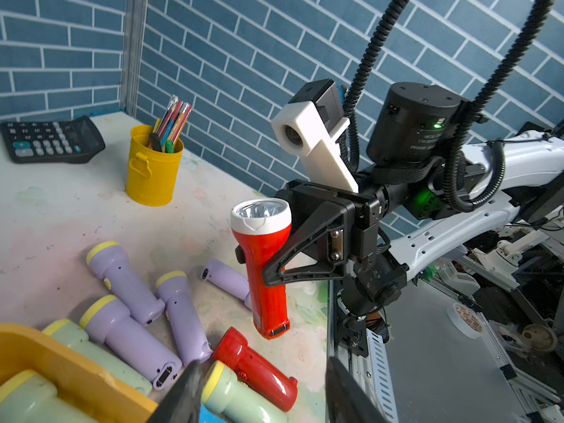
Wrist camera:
Question: From the wrist camera view, is the green light at (421, 197) on the gripper's left side?
Answer: no

Question: how far do the fingers have to go forward to get to the green light at (421, 197)
Tell me briefly.
Answer: The green light at (421, 197) is 18.0 cm ahead.

